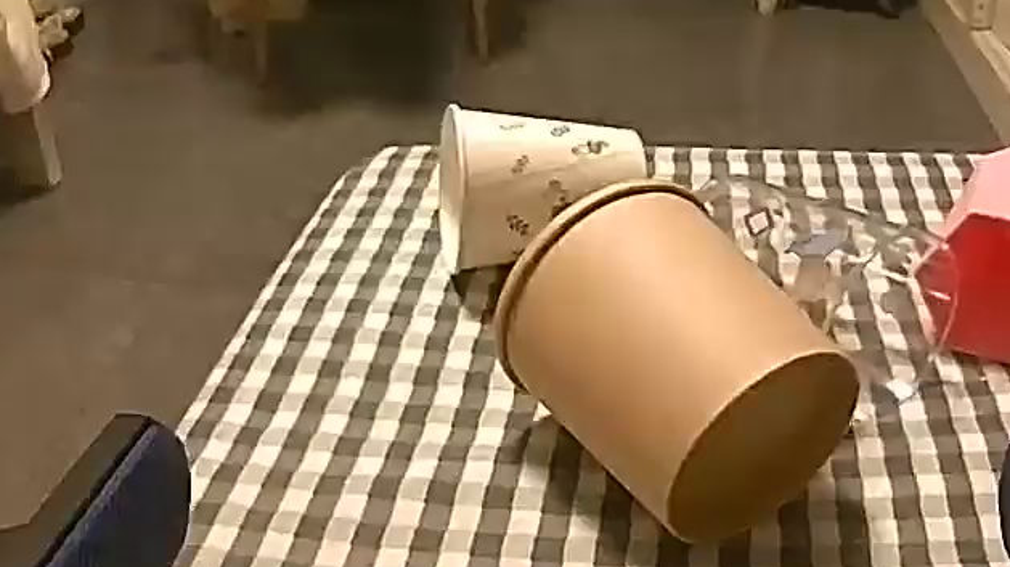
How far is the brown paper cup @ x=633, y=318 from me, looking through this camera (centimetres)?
Approximately 28.3 cm
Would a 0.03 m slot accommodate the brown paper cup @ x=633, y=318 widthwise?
No
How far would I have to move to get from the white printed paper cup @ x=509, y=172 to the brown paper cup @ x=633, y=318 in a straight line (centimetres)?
Approximately 13.3 cm
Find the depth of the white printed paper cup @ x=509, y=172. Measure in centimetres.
Approximately 40.2 cm
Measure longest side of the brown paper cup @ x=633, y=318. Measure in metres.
Approximately 0.116 m
